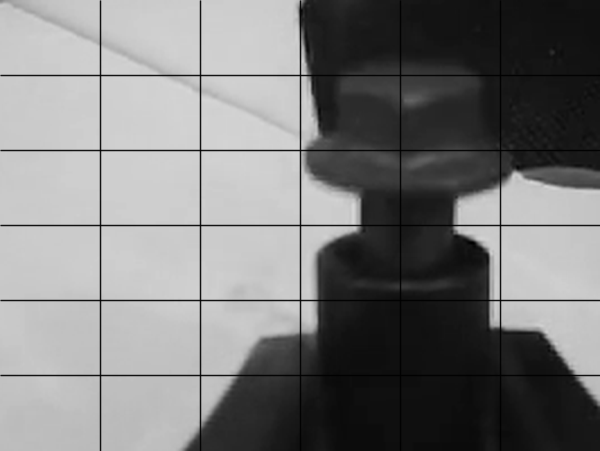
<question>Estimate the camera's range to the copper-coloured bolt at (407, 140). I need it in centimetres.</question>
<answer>10</answer>
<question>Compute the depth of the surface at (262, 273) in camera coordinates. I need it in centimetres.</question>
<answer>64</answer>
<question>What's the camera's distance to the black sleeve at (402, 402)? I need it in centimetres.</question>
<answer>11</answer>
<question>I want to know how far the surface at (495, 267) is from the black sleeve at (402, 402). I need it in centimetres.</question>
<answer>63</answer>
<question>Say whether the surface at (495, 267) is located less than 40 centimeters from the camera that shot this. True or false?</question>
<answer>False</answer>
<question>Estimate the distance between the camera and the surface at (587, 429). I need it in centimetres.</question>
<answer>9</answer>
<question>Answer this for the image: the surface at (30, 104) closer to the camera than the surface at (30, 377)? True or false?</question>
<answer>False</answer>
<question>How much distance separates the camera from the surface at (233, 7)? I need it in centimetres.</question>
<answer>76</answer>
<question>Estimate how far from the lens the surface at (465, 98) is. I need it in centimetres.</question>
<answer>10</answer>
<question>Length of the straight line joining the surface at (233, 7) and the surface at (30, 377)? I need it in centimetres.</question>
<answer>33</answer>
